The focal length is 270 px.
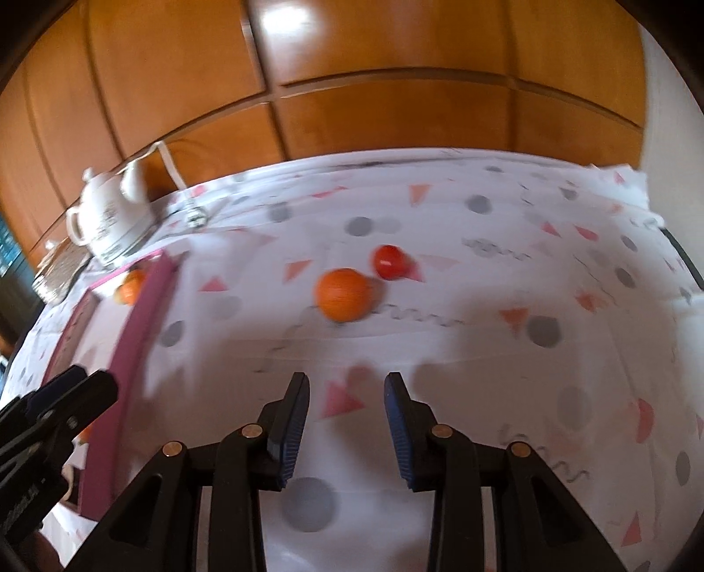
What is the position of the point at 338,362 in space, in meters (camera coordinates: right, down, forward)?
(-0.005, 0.035, 0.171)

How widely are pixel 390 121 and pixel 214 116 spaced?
0.295 metres

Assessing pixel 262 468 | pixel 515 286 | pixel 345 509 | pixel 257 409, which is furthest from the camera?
pixel 515 286

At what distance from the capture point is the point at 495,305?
0.598ft

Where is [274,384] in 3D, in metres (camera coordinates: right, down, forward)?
(-0.046, 0.050, 0.165)

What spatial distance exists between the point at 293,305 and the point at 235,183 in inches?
12.09

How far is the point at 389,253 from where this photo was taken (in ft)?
0.684

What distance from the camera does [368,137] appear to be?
0.367m

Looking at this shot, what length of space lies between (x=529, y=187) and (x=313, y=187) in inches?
11.22

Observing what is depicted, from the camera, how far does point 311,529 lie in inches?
3.99

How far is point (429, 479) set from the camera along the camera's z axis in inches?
2.46

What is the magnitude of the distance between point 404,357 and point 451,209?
0.190 meters

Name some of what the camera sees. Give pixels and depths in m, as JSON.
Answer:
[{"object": "small red tomato", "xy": [390, 262], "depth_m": 0.207}]

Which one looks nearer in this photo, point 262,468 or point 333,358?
point 262,468

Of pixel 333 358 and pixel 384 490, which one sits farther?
pixel 333 358

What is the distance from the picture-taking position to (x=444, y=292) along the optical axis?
20.0 cm

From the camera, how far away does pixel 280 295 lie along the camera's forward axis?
8.77 inches

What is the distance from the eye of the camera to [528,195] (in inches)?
9.73
